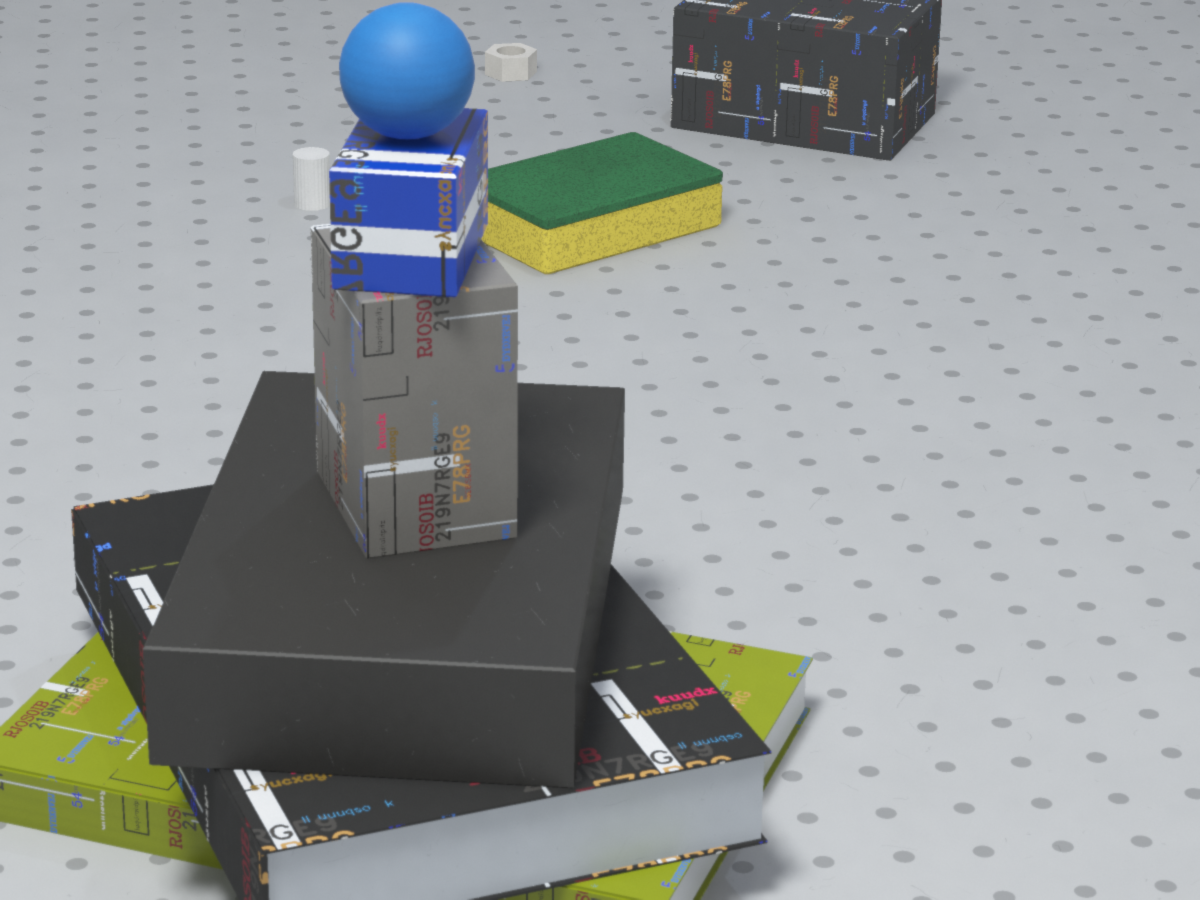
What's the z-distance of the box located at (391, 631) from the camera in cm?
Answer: 98.6
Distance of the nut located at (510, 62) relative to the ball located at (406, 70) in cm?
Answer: 78.7
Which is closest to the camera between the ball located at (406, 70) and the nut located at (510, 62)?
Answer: ball
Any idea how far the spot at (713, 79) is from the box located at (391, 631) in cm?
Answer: 74.5
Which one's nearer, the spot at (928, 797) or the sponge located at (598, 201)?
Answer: spot at (928, 797)
